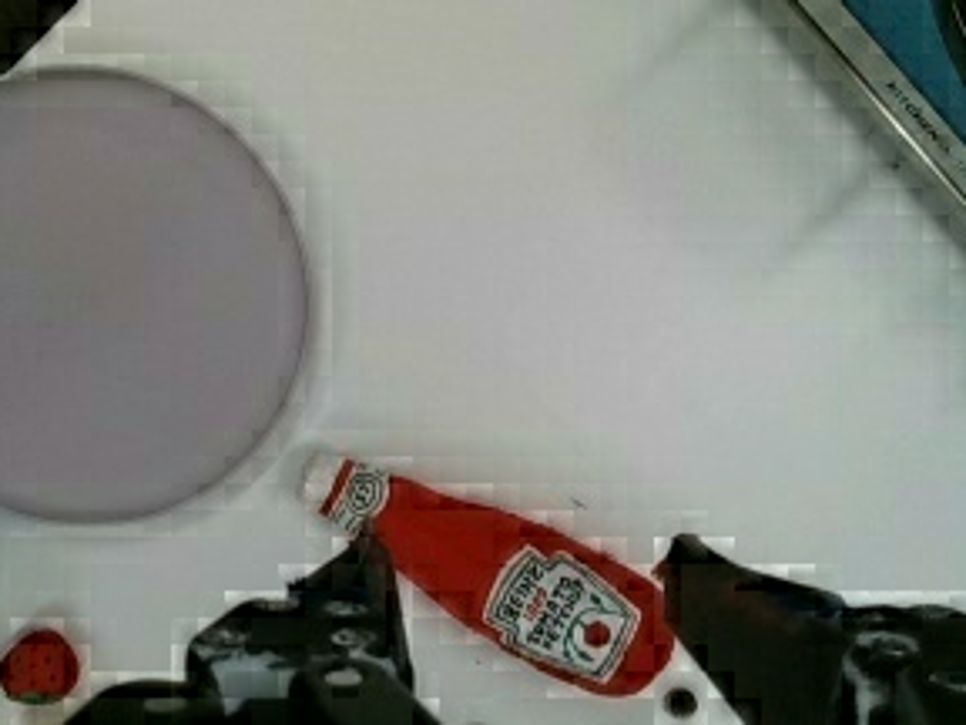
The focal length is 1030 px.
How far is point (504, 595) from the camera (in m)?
0.543
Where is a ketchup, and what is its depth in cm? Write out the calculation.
Position in the image: (498, 575)
Edges: (306, 479), (669, 660)
Span in the image = √((669 − 306)² + (660 − 479)²) = 406 px
Real span ≈ 21.2 cm
Distance from the camera = focal length × real span ÷ span in the image = 1030 × 21.2 ÷ 406 = 53.8 cm
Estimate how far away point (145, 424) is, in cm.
56.2
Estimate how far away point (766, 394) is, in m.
0.577
